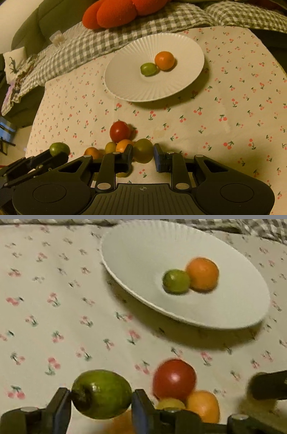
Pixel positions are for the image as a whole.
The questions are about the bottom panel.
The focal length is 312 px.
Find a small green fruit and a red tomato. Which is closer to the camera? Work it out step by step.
Small green fruit: pixel (176, 281), depth ≈ 35.0 cm
Red tomato: pixel (174, 377), depth ≈ 24.3 cm
Depths: 24.3 < 35.0
Answer: red tomato
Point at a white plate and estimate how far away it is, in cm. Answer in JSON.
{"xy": [139, 251], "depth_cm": 38.7}
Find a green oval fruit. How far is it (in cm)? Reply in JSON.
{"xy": [102, 394], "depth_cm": 14.1}
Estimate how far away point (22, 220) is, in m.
0.414
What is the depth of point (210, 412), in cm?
22.5
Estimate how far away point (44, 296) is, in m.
0.321
